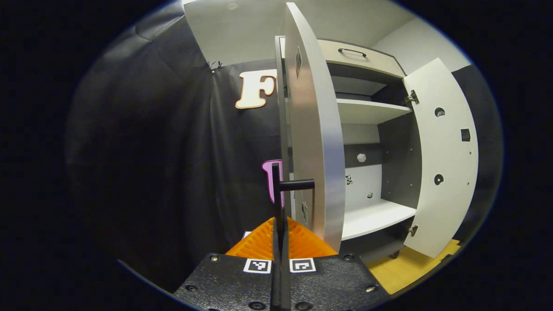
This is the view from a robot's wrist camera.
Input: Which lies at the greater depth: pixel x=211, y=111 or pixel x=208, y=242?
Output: Pixel x=211, y=111
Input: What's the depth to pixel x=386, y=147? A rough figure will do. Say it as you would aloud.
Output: Fifty-six centimetres
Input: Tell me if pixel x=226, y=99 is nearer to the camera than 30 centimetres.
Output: No
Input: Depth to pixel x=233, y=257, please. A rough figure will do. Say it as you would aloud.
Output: Six centimetres
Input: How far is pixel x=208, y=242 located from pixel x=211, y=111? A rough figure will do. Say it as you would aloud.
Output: Eighty centimetres
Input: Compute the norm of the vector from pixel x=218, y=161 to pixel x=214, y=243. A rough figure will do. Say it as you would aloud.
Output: Fifty-one centimetres
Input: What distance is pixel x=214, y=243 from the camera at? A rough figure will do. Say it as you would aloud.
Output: Sixty centimetres
